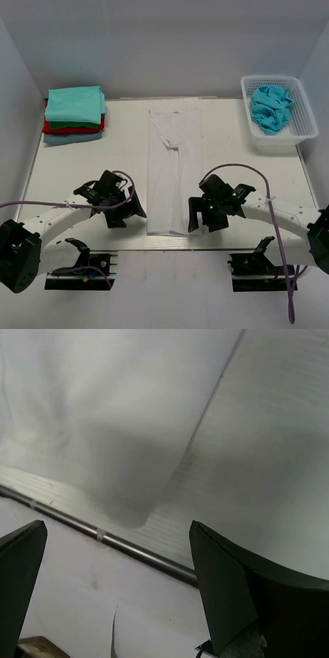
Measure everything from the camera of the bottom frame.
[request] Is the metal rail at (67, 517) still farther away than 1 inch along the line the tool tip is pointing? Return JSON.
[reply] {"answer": true}
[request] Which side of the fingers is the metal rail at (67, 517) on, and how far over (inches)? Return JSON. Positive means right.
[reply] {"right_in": -1.7}
